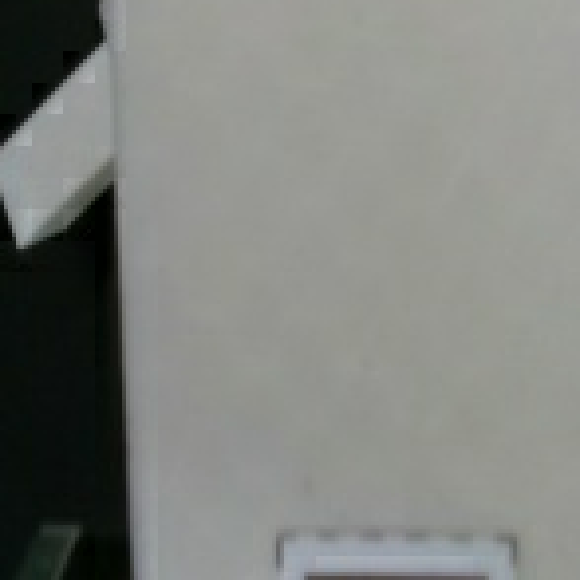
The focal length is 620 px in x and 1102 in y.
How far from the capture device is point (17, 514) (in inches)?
10.94

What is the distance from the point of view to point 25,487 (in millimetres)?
276

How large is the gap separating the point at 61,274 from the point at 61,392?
0.03 m

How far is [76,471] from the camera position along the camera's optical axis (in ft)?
0.89

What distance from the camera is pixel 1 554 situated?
0.28 metres

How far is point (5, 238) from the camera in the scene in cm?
26.6

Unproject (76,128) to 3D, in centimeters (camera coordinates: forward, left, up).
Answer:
(22.1, 7.3, 3.1)

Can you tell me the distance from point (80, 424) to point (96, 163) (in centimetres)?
7.4

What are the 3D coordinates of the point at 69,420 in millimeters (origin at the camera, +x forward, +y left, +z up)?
(269, 90, -30)

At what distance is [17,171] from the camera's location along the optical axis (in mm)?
227

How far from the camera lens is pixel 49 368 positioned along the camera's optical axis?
0.27 metres

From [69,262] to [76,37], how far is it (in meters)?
0.05

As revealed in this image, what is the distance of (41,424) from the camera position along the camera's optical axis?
271 mm
